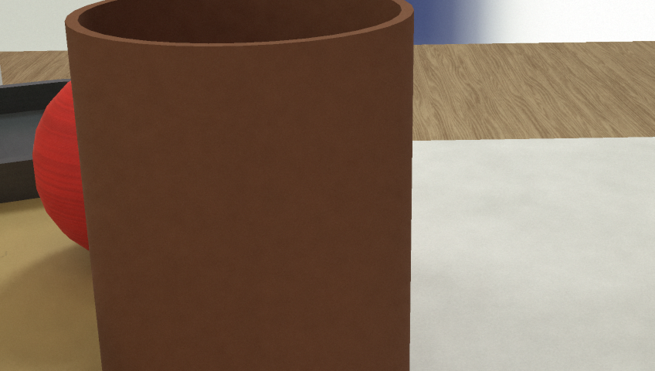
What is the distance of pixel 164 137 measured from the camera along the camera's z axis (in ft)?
0.711

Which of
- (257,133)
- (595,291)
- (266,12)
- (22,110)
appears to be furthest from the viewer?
(22,110)

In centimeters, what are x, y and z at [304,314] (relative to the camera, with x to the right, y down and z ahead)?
(-0.5, 3.0, 23.2)

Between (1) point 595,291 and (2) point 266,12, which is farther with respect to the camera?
(1) point 595,291

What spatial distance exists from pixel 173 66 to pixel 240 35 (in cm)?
8.2

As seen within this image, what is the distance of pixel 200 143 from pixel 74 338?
13.3 centimetres

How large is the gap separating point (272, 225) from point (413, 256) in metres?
0.166

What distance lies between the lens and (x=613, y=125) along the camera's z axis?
350.6 cm

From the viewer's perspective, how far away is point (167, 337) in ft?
0.770

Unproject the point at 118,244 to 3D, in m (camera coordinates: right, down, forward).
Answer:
(-0.049, 0.014, 0.235)

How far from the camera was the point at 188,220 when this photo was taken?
8.74 inches

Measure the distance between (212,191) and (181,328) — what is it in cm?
3.6

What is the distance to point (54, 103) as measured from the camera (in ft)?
1.169

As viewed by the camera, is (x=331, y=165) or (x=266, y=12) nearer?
(x=331, y=165)

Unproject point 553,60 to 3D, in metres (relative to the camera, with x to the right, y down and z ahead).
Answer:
(1.018, -0.562, 4.475)

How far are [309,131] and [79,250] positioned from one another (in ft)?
0.650

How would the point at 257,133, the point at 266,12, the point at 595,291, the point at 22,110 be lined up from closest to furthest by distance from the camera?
1. the point at 257,133
2. the point at 266,12
3. the point at 595,291
4. the point at 22,110

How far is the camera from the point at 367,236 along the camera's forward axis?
0.235 m

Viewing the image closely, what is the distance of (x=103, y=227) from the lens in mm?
238

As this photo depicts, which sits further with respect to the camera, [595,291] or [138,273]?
[595,291]

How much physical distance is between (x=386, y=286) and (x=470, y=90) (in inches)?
150.61

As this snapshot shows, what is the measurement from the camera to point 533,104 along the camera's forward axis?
3.783 meters

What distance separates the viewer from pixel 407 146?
0.807 feet
